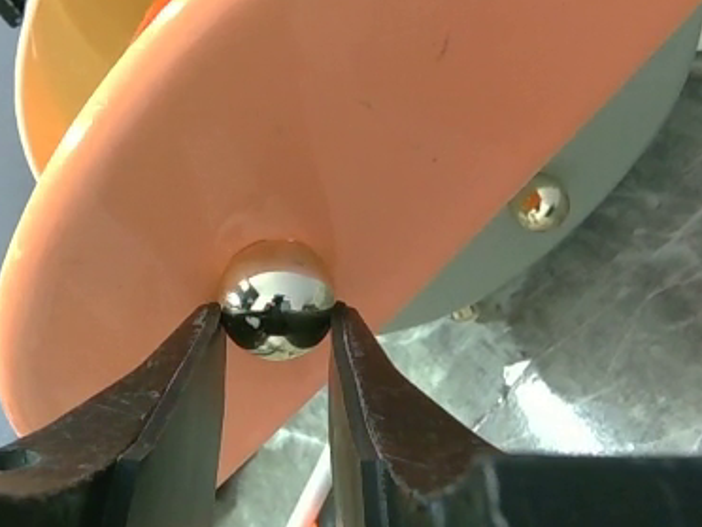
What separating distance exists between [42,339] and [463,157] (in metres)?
0.087

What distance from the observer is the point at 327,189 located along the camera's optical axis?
13.5cm

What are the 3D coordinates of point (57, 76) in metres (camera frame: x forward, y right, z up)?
(0.224, -0.092, 0.058)

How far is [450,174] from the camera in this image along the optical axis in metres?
0.141

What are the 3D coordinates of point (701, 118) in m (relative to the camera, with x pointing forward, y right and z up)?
(0.319, 0.147, 0.062)

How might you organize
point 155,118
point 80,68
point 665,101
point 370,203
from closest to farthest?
point 155,118
point 370,203
point 80,68
point 665,101

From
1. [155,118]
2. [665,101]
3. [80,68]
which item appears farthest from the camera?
[665,101]

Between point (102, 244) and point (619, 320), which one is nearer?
point (102, 244)

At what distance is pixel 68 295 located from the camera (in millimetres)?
134

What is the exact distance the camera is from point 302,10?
4.22 inches

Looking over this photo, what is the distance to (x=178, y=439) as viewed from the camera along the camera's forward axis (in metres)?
0.091

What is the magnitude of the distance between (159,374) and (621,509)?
0.079 m

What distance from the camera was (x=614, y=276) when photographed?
1.090ft

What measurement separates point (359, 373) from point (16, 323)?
7.1 centimetres

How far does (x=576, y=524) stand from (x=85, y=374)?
0.438 ft

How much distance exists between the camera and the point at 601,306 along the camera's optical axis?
0.333 meters

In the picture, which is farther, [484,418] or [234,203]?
[484,418]

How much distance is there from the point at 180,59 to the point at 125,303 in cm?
5.2

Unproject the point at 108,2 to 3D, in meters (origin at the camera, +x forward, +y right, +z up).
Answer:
(0.215, -0.073, 0.078)

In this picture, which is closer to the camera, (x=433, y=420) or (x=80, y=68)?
(x=433, y=420)

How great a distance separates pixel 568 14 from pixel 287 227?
0.061 m

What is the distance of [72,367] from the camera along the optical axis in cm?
14.7

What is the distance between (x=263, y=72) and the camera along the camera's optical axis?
0.113 m
